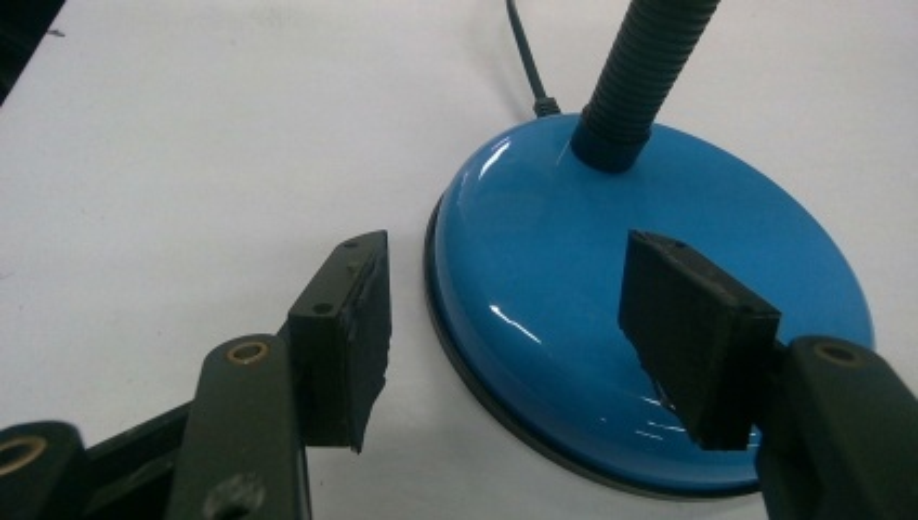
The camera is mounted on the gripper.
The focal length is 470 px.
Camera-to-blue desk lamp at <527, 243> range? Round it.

around 0.14 m

